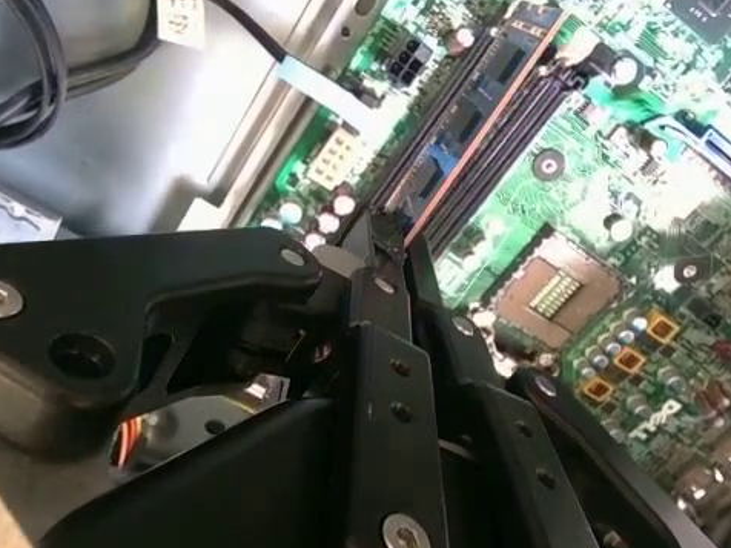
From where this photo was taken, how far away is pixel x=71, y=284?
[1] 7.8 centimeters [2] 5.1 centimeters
[1] 7.8 centimeters
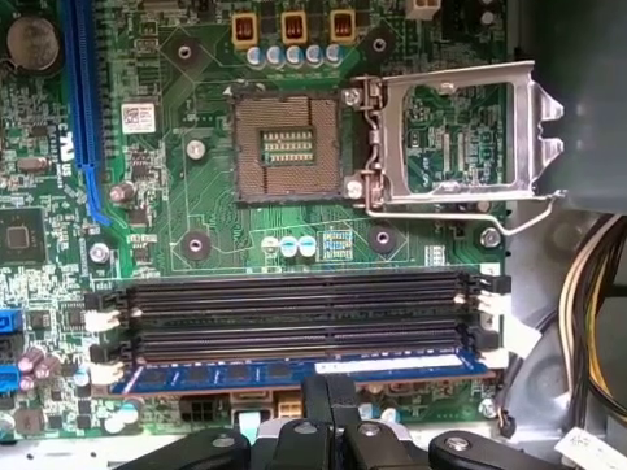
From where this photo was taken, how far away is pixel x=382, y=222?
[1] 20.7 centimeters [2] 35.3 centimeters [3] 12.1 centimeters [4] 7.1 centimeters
[1] 20.7 centimeters
